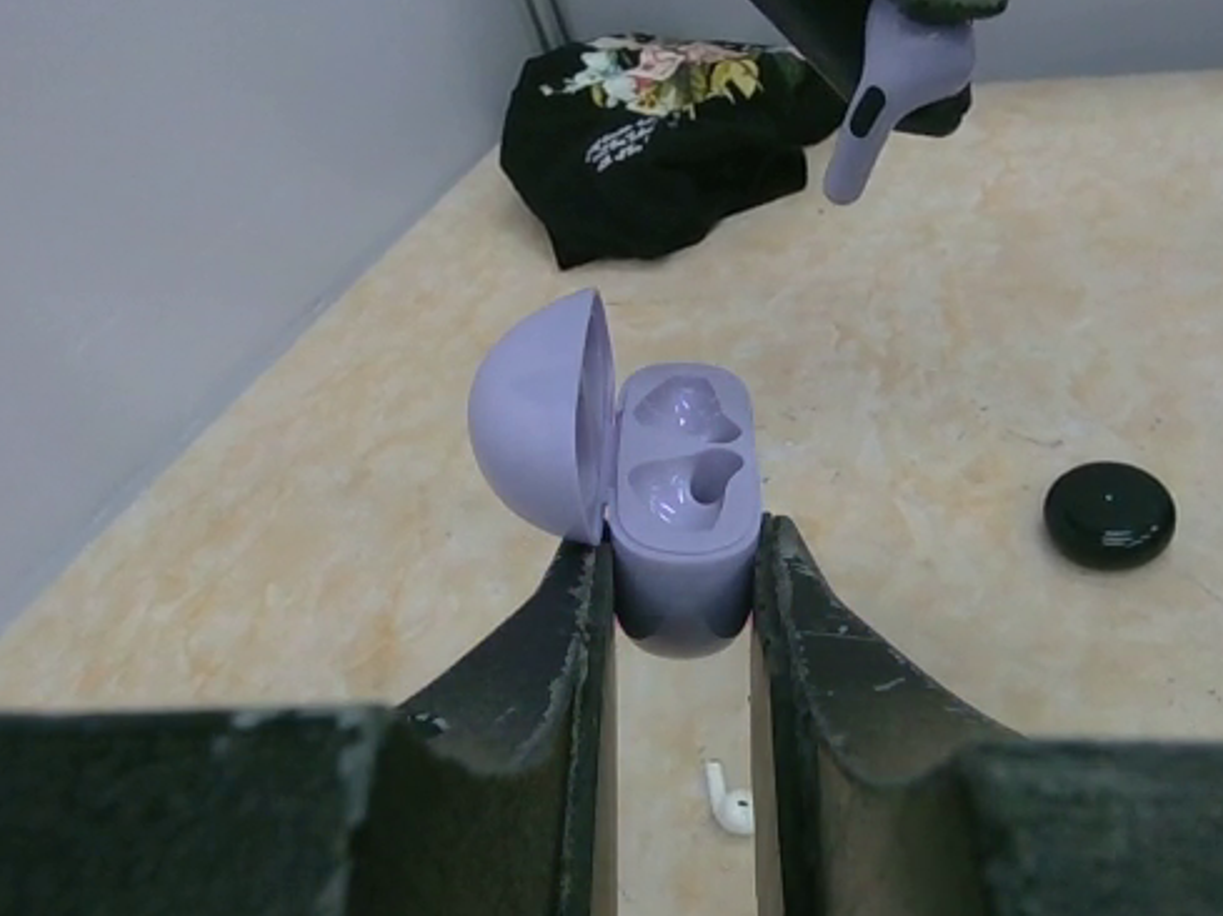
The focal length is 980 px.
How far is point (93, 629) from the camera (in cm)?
52.2
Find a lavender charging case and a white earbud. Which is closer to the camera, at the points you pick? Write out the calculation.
Lavender charging case: pixel (656, 464), depth ≈ 13.5 cm
White earbud: pixel (734, 804), depth ≈ 34.3 cm
Comparison: 13.5 < 34.3
Answer: lavender charging case
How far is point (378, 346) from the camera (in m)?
0.66
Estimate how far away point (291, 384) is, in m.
0.66
